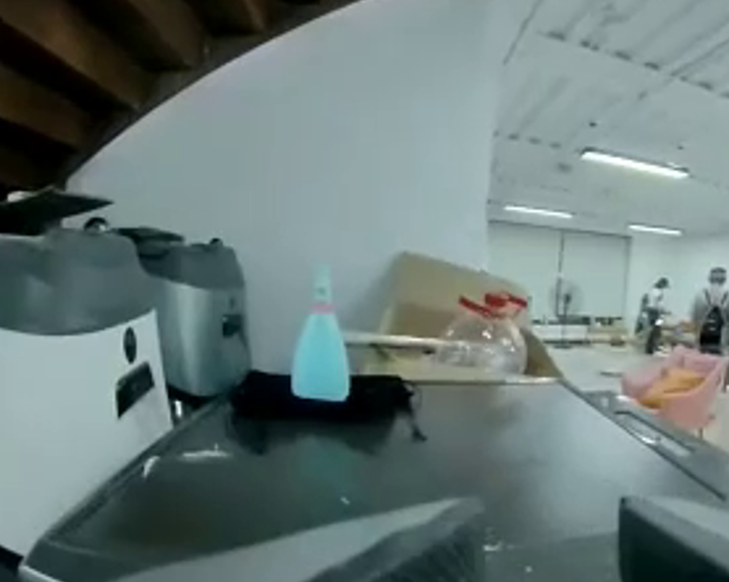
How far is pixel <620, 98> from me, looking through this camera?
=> 8.1 feet
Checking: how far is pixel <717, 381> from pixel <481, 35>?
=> 8.9 feet
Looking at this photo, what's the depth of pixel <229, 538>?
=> 0.9 feet
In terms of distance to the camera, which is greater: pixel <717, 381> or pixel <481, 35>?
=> pixel <717, 381>
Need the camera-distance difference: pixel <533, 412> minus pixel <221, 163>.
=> -3.6 feet
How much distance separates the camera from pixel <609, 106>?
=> 8.7 feet
